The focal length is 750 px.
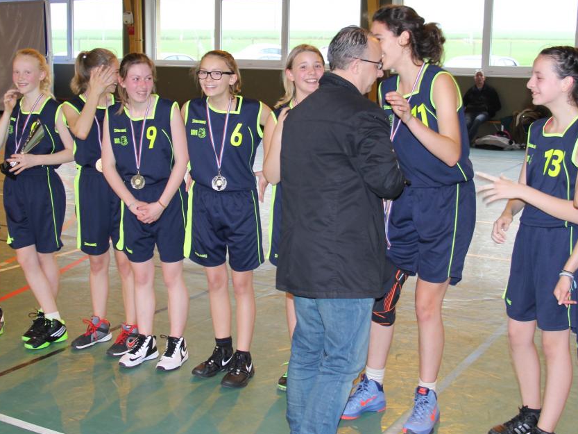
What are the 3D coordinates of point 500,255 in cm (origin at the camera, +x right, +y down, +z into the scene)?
(194, 36, 694)

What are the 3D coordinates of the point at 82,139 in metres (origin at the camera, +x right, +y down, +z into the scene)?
(-1.21, -0.45, 4.34)

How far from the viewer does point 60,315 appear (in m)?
4.96

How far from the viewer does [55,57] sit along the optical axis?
20684 millimetres

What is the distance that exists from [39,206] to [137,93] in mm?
1039

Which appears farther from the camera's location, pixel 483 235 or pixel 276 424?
pixel 483 235

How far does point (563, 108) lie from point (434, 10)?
552 inches

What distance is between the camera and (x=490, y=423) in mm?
3678

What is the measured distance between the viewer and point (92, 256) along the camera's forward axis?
453 cm

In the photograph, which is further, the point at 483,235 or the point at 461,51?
the point at 461,51

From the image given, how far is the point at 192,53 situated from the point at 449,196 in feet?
54.6

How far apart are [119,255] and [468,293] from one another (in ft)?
8.88

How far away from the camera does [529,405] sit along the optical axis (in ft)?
11.4

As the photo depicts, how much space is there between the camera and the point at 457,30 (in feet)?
53.6

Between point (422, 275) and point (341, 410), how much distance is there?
827mm

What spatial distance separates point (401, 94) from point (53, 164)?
225 centimetres

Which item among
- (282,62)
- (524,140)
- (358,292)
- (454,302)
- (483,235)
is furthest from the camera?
(282,62)

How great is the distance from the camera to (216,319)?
4.13 metres

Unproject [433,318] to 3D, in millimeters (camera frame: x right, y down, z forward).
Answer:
(663, 466, 3471)

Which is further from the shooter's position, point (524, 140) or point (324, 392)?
point (524, 140)

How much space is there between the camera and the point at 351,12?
679 inches

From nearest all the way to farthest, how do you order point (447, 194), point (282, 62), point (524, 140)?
point (447, 194), point (524, 140), point (282, 62)

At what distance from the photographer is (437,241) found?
338cm
